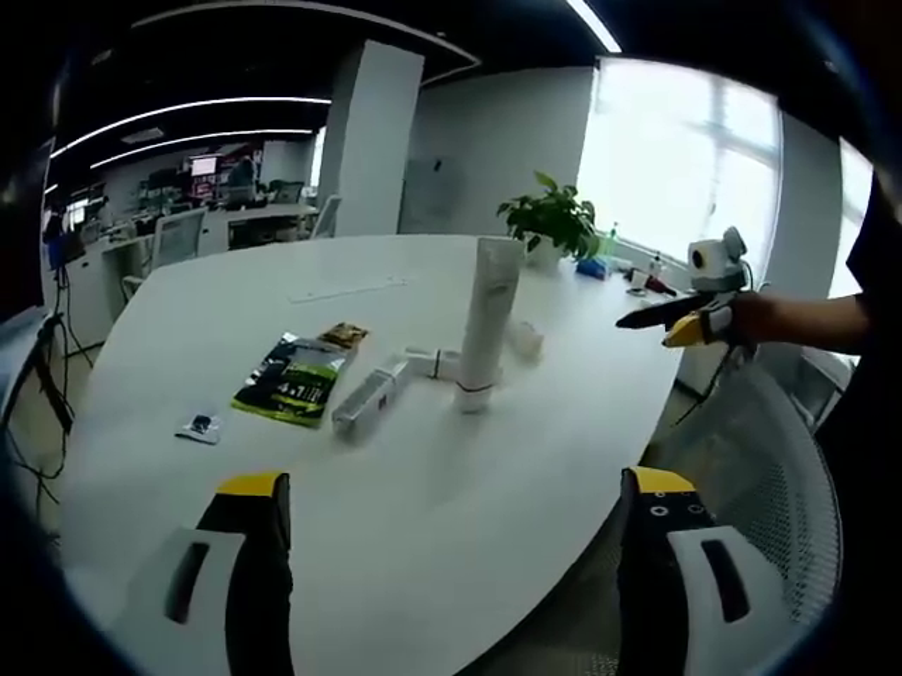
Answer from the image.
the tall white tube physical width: 1.4 inches
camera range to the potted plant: 38.0 inches
